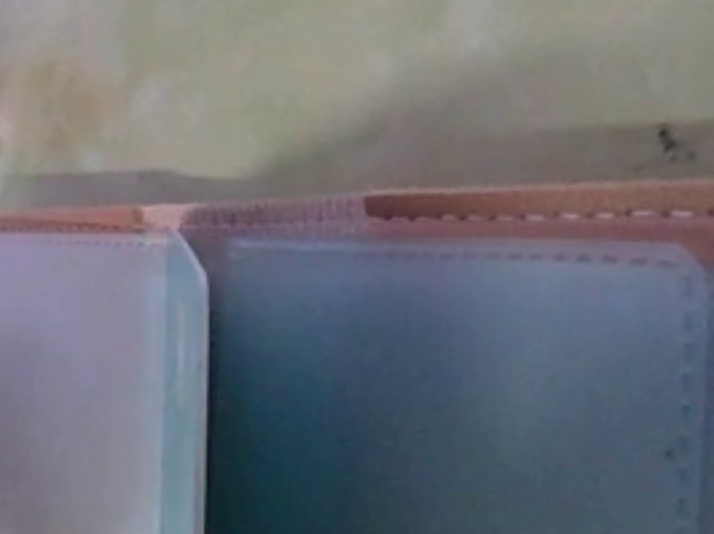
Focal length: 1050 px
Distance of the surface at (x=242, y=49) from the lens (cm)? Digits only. 12.8
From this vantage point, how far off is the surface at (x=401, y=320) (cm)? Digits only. 10.2
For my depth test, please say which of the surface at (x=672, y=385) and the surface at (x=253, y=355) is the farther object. surface at (x=253, y=355)
